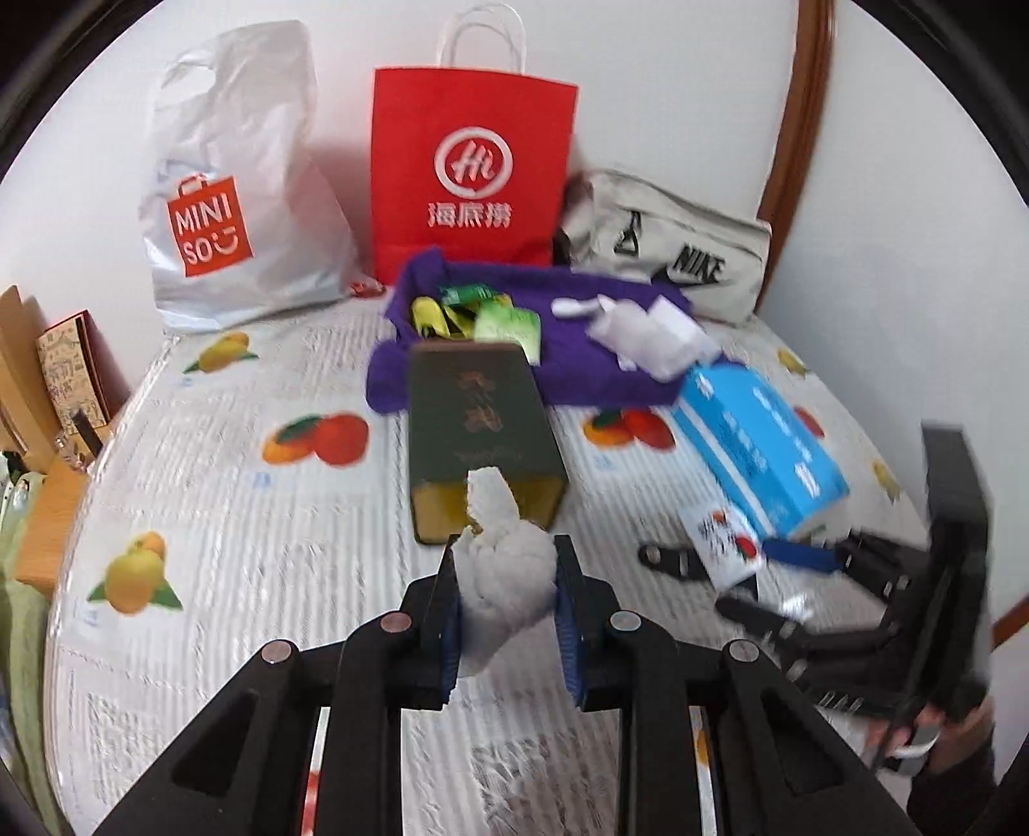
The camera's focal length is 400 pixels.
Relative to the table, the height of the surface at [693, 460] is 0 mm.
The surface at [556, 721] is 0 mm above the table.
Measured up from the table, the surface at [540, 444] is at 61 mm.
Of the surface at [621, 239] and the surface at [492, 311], the surface at [492, 311] is lower.
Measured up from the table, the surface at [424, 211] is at 95 mm.
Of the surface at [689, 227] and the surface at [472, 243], the surface at [689, 227] is higher.
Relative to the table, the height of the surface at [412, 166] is 150 mm.
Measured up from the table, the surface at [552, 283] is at 23 mm.
